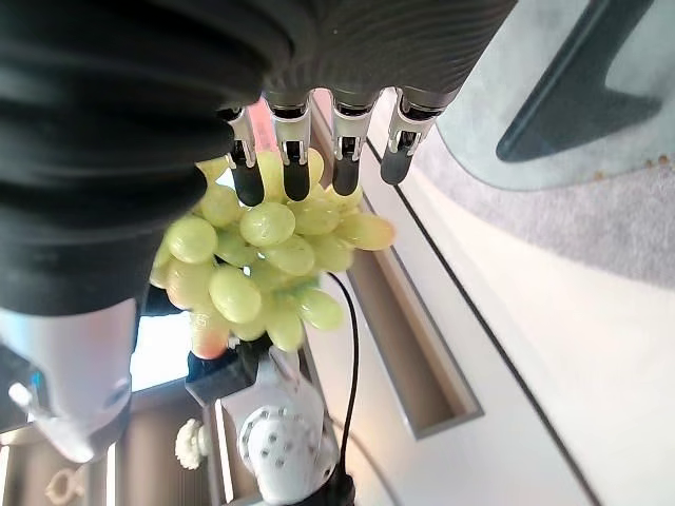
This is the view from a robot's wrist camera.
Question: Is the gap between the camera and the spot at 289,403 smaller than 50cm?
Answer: yes

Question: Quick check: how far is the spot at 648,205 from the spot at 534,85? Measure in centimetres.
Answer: About 47.1cm, straight-line.

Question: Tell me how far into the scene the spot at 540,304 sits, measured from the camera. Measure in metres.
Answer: That's 1.168m.

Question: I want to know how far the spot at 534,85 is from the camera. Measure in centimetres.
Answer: I'd estimate 57.0cm.

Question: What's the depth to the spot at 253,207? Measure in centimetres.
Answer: 15.6cm.

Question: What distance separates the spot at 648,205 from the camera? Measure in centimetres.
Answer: Around 77.3cm.

